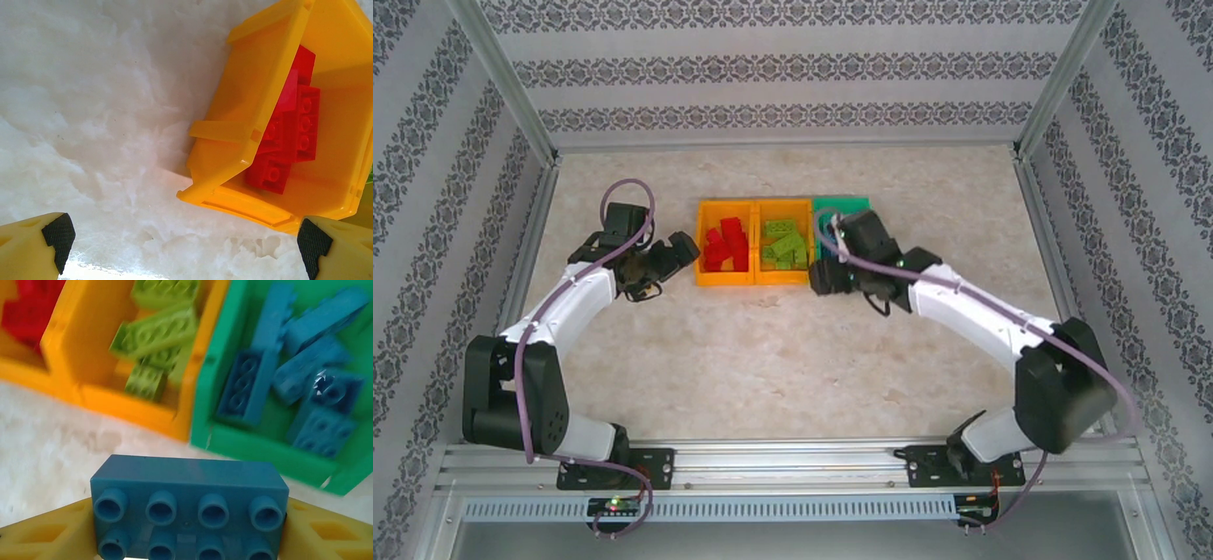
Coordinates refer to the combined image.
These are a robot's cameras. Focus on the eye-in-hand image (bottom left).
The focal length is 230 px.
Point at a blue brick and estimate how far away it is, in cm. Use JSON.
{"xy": [189, 479], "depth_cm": 7.2}
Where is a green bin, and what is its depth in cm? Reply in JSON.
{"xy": [262, 449], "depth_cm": 16.6}
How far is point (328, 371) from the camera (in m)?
0.161
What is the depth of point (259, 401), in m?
0.186
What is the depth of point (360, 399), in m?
0.160
